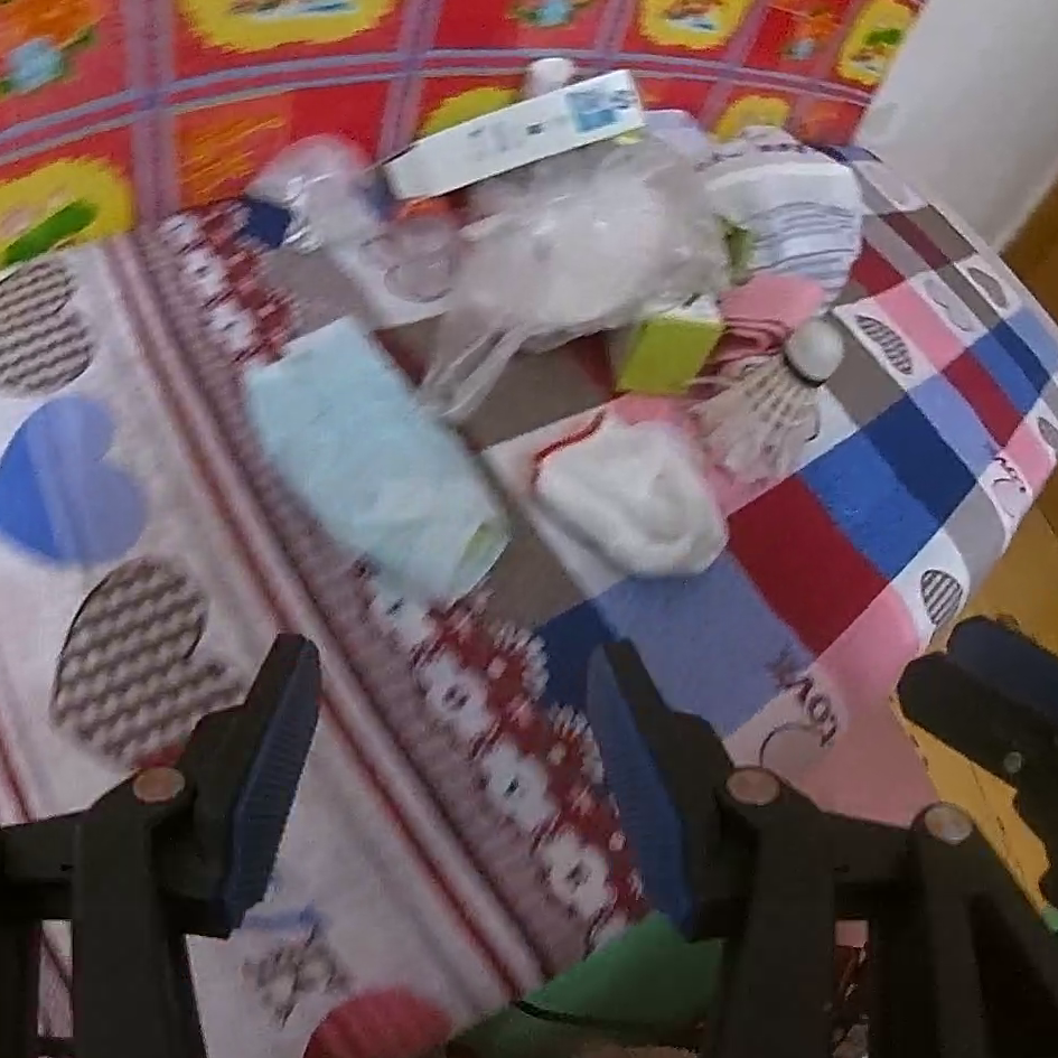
Is it untrue that the white crumpled wad is not right of the light blue packet at (366, 462)?
Answer:
yes
If this photo were flipped left-to-right, would the light blue packet at (366, 462) appear to the left or right of the white crumpled wad?
Answer:
right
After mirroring the image left-to-right, is the shuttlecock on the left or right side?
Answer:
left
